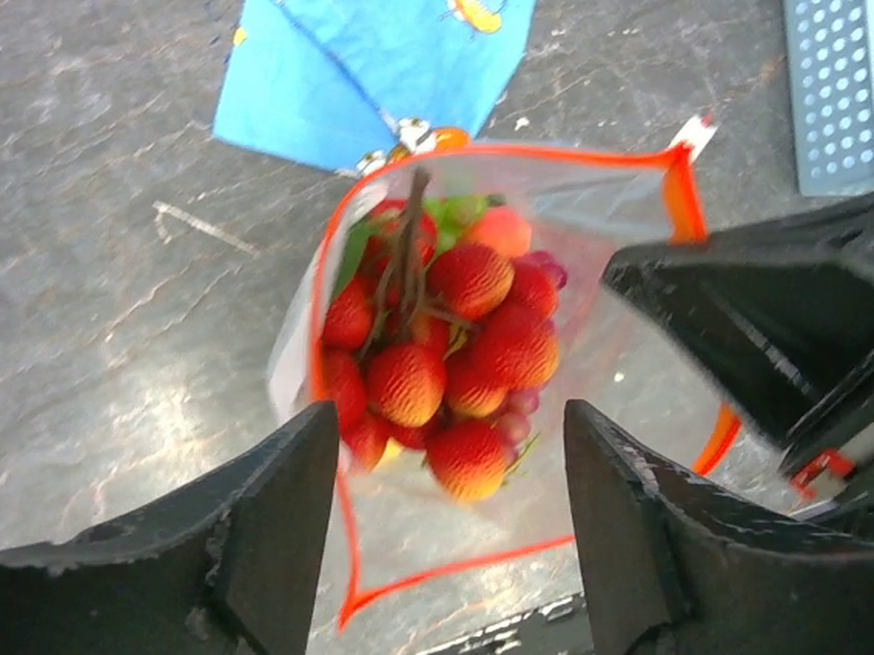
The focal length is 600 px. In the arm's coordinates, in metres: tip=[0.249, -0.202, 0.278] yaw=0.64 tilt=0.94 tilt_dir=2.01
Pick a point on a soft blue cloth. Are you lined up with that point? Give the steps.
Soft blue cloth: pixel (347, 42)
Spot straight below the gripper: (378, 387)
Offset right in the image ≈ -0.003 m
Offset up in the image ≈ 0.223 m
Image right, in the arm's axes = (cos(yaw), sin(yaw)) = (cos(0.64), sin(0.64)) = (0.802, 0.597)
Image up, in the arm's axes = (-sin(yaw), cos(yaw)) = (-0.597, 0.802)
Move = offset right × image right + offset up × image up = -0.003 × (0.802, 0.597) + 0.223 × (-0.597, 0.802) = (-0.136, 0.177) m
Target = tip + move = (0.249, -0.202) + (-0.136, 0.177) = (0.113, -0.025) m
Distance to move = √((-0.136)² + 0.177²) = 0.223 m
Lined up (within 0.02 m)? 0.223 ≥ 0.02, so no
